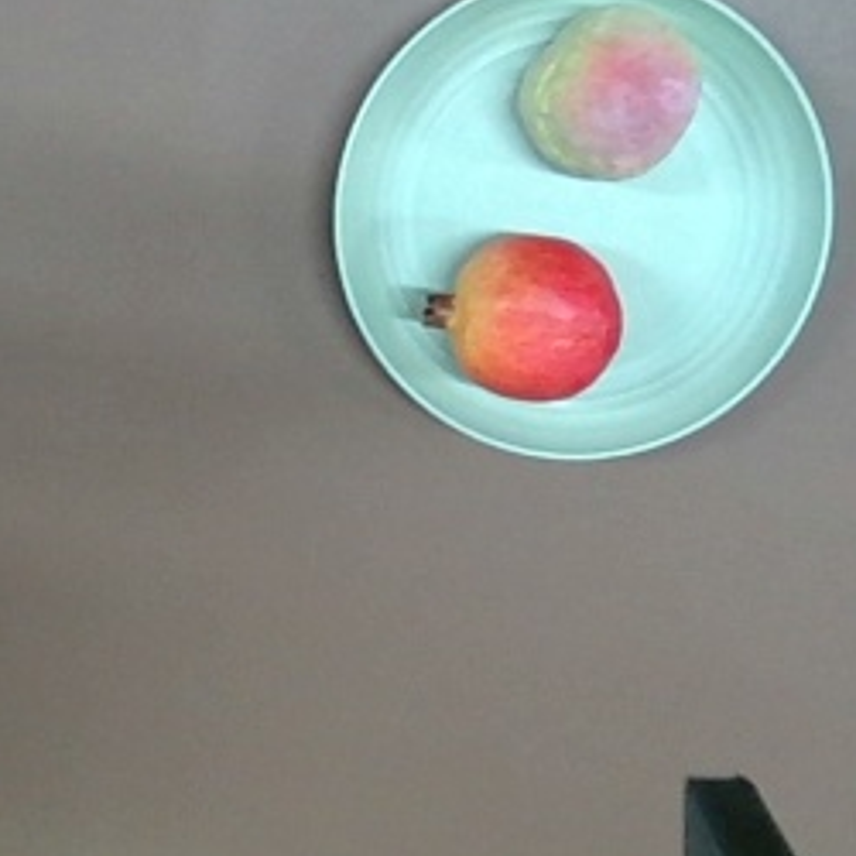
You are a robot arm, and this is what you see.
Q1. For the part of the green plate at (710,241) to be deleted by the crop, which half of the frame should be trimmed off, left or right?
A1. right

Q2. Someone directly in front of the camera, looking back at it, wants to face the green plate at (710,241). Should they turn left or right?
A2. left

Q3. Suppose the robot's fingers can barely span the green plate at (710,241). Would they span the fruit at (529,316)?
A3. yes

